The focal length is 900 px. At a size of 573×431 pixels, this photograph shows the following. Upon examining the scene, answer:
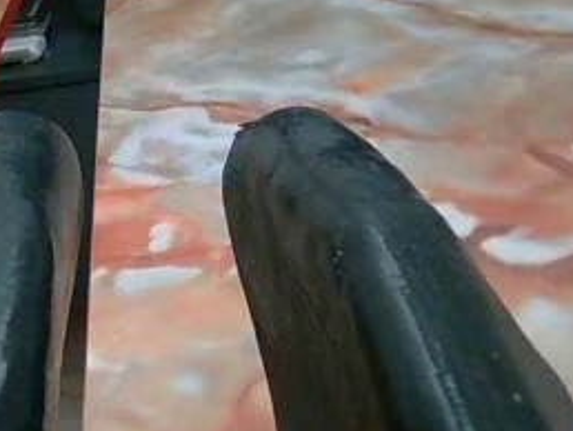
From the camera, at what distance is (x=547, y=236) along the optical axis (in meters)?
0.366

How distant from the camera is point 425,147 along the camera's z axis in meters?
0.440

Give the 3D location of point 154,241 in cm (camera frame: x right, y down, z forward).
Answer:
(-5.7, 1.1, 38.0)

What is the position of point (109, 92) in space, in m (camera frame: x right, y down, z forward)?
(-0.107, -0.075, 0.535)

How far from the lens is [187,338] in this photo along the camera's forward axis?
1.046ft

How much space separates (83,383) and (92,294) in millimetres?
54

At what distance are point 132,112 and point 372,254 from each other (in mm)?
450

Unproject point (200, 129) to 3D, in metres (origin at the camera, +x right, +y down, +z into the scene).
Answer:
(-0.047, -0.045, 0.478)

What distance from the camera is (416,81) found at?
51.3 cm

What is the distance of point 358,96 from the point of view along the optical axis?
1.642ft

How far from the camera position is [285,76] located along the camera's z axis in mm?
536

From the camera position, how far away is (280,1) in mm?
673

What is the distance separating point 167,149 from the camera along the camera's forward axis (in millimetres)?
459

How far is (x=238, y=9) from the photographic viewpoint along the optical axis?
66.1 centimetres
